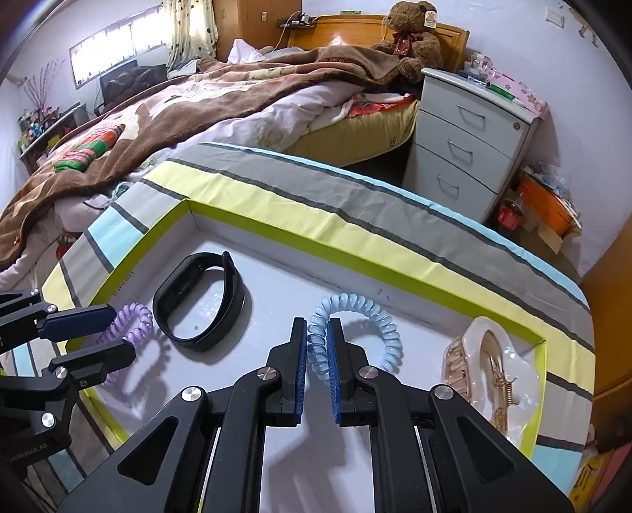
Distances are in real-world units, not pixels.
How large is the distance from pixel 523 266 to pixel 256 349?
239mm

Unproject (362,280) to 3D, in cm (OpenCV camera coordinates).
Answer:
(2.8, 0.9, 14.1)

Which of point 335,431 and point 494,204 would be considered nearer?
point 335,431

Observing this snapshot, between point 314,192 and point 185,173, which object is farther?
point 185,173

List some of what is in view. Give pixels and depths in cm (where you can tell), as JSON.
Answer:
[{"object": "black wristband", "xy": [166, 300], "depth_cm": 13.3}, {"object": "light-blue spiral coil band", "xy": [367, 308]}, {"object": "brown blanket", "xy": [197, 98], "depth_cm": 65.8}, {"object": "purple spiral coil band", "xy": [136, 315]}]

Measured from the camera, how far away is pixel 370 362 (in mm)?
126

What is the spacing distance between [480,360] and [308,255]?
0.116 m

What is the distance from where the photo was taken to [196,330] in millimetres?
136

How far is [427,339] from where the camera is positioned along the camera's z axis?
5.25 inches

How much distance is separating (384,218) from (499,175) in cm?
69.9

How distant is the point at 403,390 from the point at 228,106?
777 millimetres

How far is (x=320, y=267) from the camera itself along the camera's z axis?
14.9 cm

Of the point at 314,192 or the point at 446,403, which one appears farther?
the point at 314,192

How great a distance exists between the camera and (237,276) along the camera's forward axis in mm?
142

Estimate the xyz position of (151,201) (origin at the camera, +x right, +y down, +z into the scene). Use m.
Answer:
(-0.182, -0.071, 0.221)

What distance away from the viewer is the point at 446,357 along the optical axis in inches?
4.79

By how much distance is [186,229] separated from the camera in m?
0.176

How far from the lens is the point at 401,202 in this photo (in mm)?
209
